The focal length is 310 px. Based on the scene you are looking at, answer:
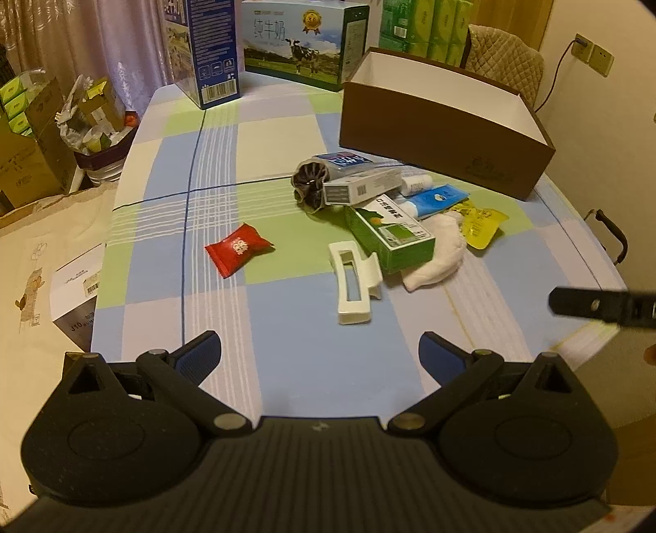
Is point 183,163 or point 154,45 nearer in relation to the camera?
point 183,163

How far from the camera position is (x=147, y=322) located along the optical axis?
0.288m

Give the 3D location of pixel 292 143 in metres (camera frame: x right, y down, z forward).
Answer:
(-0.046, -0.193, 0.481)

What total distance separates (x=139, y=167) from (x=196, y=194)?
0.148 m

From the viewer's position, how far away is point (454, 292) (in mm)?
329

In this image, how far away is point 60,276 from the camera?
0.401 m

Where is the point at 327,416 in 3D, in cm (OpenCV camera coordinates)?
(0.6, 13.9, 24.8)

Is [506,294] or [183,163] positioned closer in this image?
[506,294]

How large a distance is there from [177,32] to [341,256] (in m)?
0.576

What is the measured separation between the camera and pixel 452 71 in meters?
0.505

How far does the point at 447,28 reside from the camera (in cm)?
53.9

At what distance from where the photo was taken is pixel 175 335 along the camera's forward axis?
28.3cm

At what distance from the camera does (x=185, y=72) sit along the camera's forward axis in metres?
0.513

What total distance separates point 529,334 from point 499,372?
0.974 feet

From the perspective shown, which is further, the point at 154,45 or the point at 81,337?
the point at 154,45

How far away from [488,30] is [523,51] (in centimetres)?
18.3

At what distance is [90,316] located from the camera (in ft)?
1.270

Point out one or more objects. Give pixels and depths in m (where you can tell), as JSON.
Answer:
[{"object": "white hair clip", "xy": [353, 283]}, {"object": "brown box", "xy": [443, 123], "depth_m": 0.386}, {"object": "green carton", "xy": [390, 234], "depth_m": 0.306}, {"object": "white cloth", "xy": [439, 258], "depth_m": 0.309}, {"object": "red candy packet", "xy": [238, 248], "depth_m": 0.326}]
